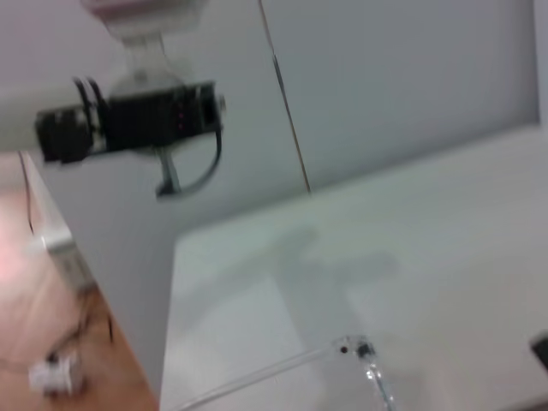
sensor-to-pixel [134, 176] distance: 80.1 cm
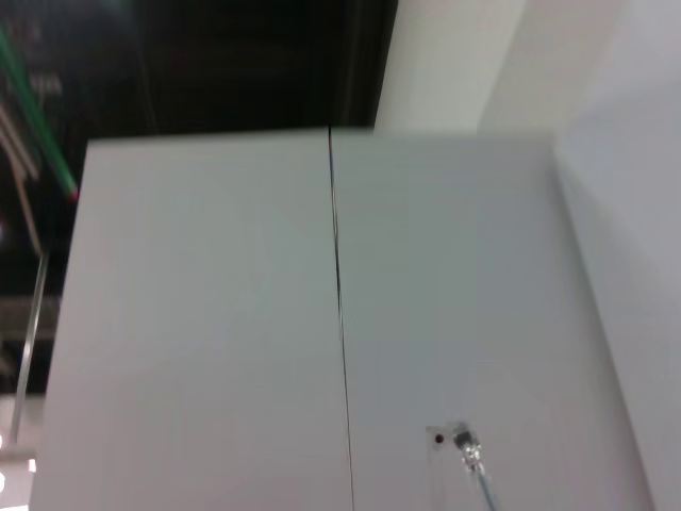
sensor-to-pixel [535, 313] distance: 94.0 cm
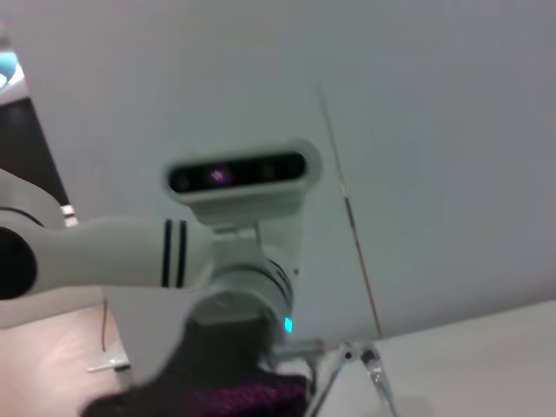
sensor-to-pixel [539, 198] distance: 75.0 cm
